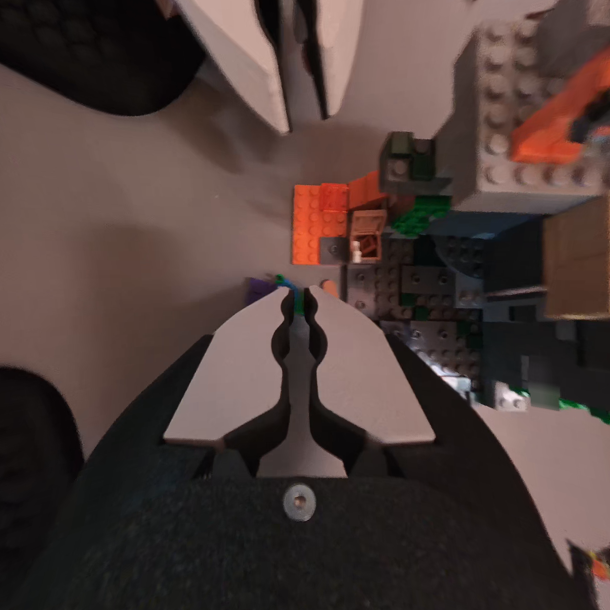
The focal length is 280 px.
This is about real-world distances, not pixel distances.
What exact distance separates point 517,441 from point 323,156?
0.209 metres

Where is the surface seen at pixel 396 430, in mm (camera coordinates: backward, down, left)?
(-65, 30, -22)

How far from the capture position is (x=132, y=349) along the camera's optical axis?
16.1 centimetres

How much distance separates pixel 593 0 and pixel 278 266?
14.0cm

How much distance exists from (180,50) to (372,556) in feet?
0.772

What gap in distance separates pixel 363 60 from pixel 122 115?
155 mm

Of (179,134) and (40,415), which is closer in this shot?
(40,415)

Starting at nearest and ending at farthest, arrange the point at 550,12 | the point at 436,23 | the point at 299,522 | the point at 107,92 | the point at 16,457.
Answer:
the point at 299,522
the point at 550,12
the point at 16,457
the point at 107,92
the point at 436,23

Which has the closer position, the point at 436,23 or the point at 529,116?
the point at 529,116

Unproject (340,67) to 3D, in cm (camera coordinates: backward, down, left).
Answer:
(-10.3, -8.8, -1.3)

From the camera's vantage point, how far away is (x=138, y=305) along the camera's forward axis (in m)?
0.163

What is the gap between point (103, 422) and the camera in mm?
158

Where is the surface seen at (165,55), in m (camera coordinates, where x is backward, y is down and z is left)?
(-0.157, -0.142, 0.079)

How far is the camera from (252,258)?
16.8 centimetres

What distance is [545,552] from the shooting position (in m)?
0.047

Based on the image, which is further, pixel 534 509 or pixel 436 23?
pixel 436 23

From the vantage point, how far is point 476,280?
0.165 m

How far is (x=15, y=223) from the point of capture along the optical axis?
0.163 metres

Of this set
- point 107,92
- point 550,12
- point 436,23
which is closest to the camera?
point 550,12

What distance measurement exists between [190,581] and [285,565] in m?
0.014

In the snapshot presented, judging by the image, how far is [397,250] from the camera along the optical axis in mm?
168

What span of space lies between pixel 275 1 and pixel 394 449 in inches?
9.81

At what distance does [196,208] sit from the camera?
168 mm
